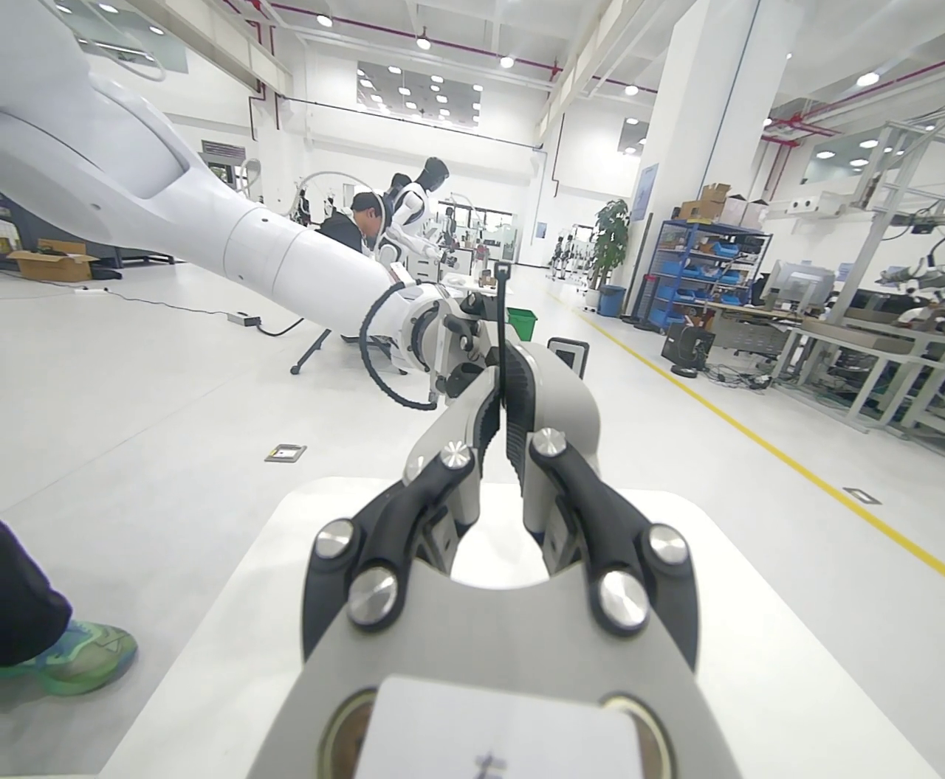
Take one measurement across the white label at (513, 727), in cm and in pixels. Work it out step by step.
Real span ≈ 3.4 cm
Opposite edges: (369, 727), (633, 727)
Span in pixels = 633 - 369 = 264 px
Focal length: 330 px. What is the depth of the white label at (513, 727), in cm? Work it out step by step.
Distance from the camera = focal length * real span / span in pixels = 330 * 3.4 / 264 = 4.2 cm
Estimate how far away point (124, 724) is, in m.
0.643
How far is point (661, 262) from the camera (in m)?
4.612
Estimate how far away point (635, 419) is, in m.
2.260
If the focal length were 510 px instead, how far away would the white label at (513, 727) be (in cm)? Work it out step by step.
Distance from the camera = focal length * real span / span in pixels = 510 * 3.4 / 264 = 6.6 cm
